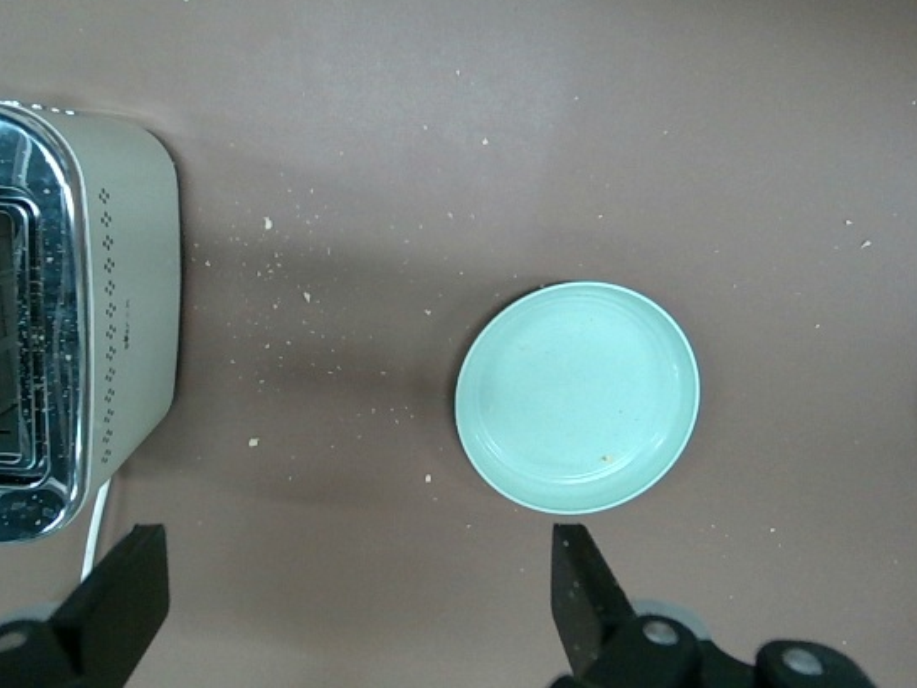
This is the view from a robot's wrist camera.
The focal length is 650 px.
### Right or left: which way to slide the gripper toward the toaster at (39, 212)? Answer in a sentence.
In the photo, the toaster at (39, 212) is found to the left of the gripper.

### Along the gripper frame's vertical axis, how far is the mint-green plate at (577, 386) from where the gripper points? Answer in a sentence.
The gripper's vertical error to the mint-green plate at (577, 386), expressed in its own frame, is 4.9 cm down.

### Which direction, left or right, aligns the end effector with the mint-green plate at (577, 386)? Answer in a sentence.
Measured against the claw, the mint-green plate at (577, 386) lies right.

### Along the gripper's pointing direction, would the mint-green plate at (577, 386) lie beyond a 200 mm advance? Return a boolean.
True

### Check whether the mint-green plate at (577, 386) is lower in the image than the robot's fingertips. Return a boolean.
False.

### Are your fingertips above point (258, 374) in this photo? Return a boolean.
False.

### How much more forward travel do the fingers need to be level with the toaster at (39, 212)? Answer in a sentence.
Looking down the gripper's axis, the fingertips are behind the toaster at (39, 212) by 17.3 cm.

